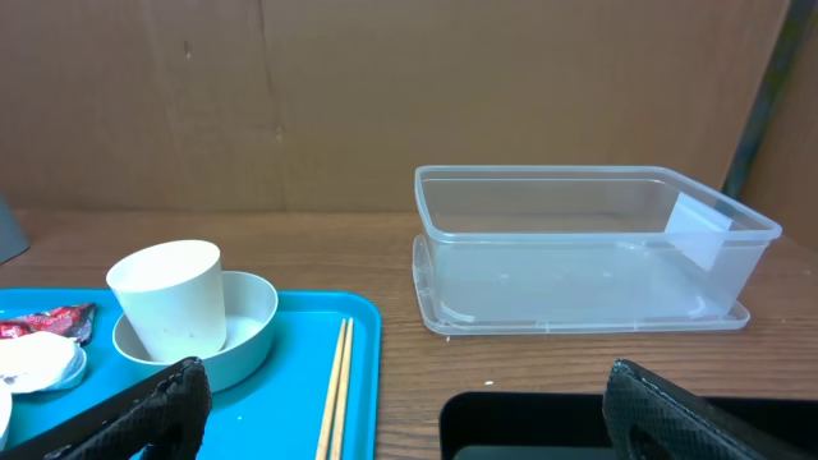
As the wrist camera sees it, which direction, right or left, takes the gripper away from contact with the cup?
Right
To turn away from the cup, should the wrist camera pan right or left?
Right
